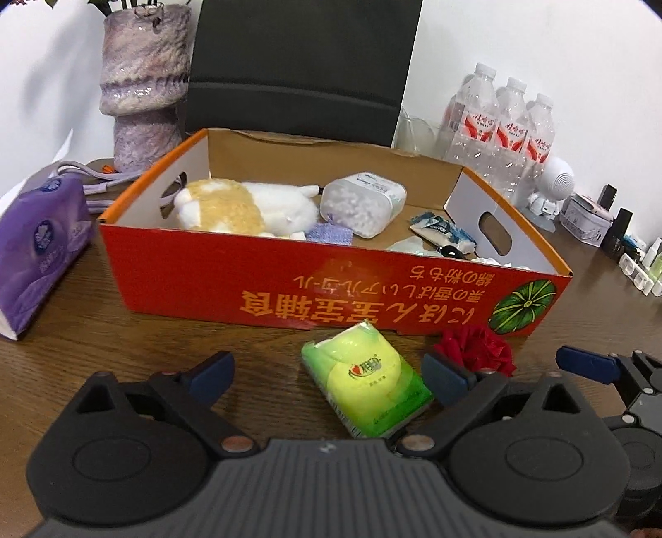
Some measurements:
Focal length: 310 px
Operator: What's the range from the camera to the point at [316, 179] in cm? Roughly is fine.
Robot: 36
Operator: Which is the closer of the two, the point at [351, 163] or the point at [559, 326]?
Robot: point at [559, 326]
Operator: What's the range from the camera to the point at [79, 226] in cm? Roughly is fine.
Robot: 20
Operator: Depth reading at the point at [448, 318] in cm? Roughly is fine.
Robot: 20
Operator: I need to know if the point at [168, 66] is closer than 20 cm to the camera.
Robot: No.
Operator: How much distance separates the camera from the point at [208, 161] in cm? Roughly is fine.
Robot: 33
